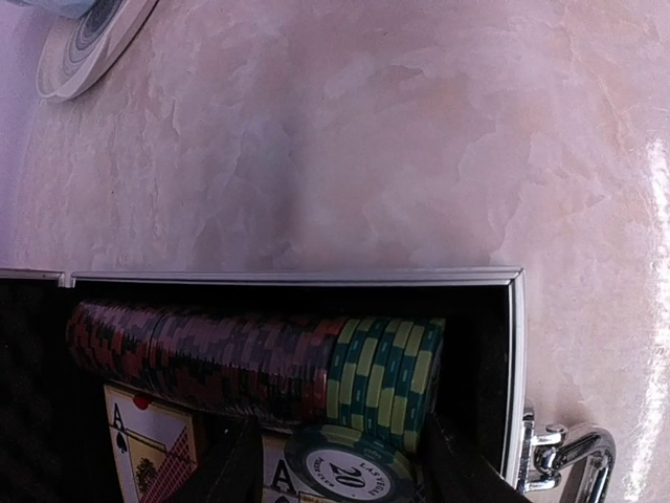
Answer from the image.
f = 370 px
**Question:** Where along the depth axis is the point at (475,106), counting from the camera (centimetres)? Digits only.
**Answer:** 12.3

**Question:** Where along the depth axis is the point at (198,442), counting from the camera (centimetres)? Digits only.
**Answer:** 13.1

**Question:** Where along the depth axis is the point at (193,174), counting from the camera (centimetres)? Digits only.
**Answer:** 17.4

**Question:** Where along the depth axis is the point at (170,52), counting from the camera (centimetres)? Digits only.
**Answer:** 19.6

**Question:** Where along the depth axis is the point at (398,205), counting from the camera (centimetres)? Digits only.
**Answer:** 13.2

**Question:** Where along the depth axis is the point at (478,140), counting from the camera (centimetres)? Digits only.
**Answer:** 12.2

